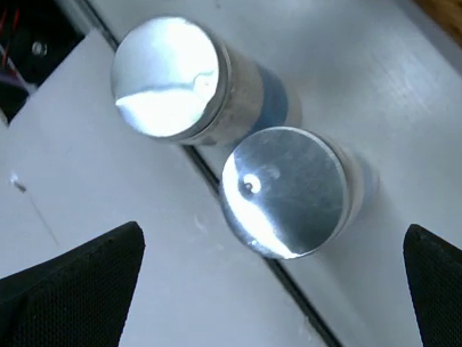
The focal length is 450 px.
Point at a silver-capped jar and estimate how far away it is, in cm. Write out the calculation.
Position in the image: (184, 88)
Endpoints: (171, 141), (231, 49)
Apparent size = √((231 - 171)² + (141 - 49)²) = 110 px
Real size ≈ 5.2 cm
Distance = focal length · real size / apparent size = 450 · 5.2 / 110 = 21.3 cm
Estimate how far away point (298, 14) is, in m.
0.339
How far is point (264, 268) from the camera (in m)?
0.346
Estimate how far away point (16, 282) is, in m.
0.093
